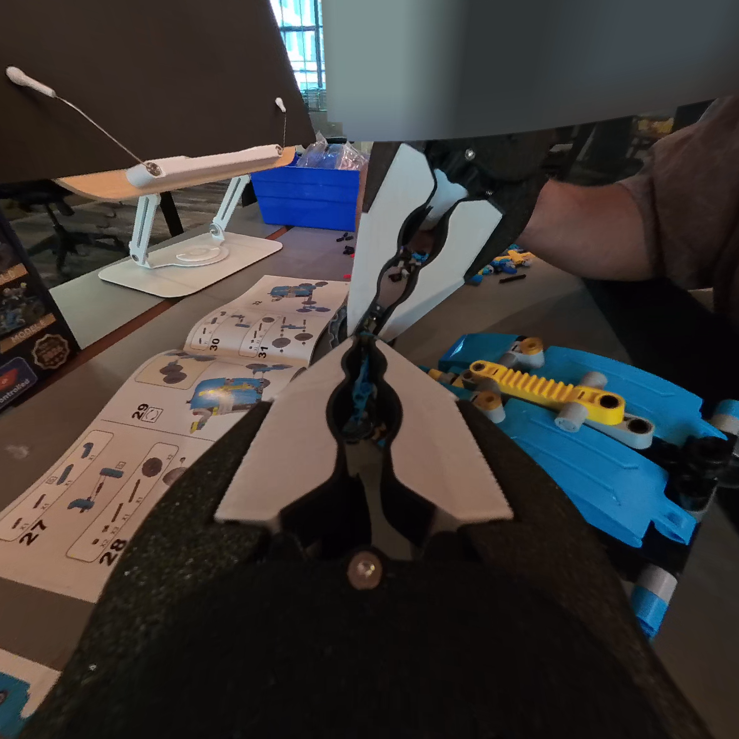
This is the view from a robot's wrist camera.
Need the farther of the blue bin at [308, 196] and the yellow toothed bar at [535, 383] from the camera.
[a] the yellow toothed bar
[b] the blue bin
[b]
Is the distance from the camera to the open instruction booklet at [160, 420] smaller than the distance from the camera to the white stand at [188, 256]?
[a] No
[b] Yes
[b]
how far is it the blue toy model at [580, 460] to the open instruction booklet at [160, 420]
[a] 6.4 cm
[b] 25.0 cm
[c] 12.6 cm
[b]
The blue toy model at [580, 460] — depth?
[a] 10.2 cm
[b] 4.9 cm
[a]
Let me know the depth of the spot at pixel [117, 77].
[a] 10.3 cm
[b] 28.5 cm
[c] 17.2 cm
[b]
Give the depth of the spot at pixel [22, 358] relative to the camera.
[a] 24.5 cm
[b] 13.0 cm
[a]
